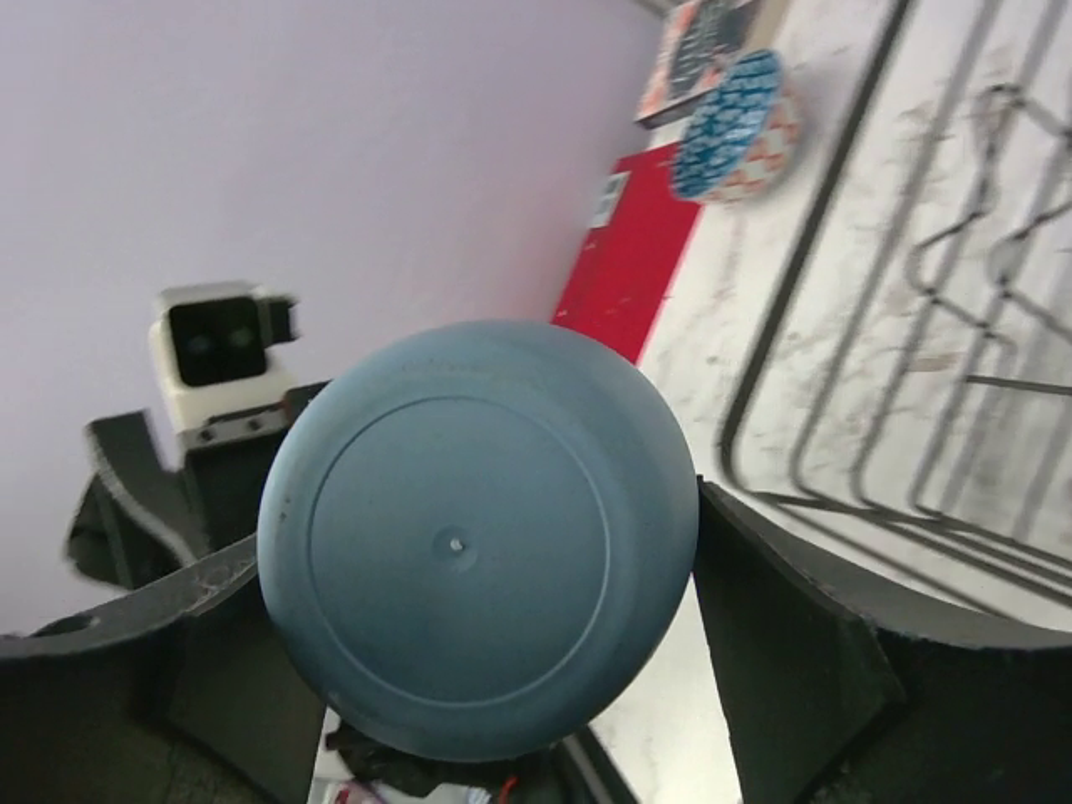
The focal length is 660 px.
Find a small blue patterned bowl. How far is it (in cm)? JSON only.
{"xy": [727, 134], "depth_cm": 53.2}
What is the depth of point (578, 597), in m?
0.084
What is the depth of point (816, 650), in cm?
8.1
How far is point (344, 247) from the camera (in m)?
0.730
